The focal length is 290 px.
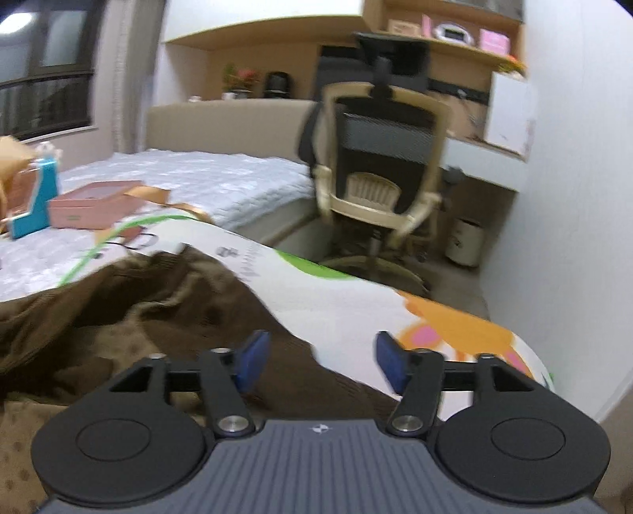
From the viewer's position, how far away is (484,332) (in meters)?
0.321

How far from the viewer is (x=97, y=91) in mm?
1709

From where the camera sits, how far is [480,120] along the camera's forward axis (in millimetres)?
1493

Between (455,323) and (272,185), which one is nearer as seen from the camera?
(455,323)

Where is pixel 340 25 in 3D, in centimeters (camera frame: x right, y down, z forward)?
(10.7, -137.6, 125.2)

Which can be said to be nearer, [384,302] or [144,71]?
[384,302]

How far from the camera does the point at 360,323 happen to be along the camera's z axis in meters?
0.320

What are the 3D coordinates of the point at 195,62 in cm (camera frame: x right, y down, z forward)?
(-102.7, -167.5, 181.0)

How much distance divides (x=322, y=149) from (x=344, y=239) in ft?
1.934

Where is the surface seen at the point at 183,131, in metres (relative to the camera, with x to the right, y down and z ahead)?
(-0.893, -0.881, 1.614)

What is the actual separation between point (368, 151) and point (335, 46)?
3.577 ft

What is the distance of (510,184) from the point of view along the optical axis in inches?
45.81

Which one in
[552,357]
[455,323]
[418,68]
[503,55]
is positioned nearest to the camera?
[455,323]

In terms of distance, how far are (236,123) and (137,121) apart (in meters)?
1.533

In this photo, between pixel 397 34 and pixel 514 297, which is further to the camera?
pixel 397 34

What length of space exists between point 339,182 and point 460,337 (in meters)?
0.920

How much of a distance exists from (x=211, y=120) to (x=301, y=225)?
0.984 m

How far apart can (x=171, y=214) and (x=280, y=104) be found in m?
1.075

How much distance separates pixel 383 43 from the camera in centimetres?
72.7

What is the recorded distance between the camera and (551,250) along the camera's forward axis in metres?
0.755

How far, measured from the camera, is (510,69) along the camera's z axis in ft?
3.636

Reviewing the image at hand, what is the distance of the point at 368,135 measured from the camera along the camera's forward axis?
3.268 feet

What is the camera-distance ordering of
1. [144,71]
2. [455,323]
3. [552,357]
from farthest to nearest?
1. [144,71]
2. [552,357]
3. [455,323]
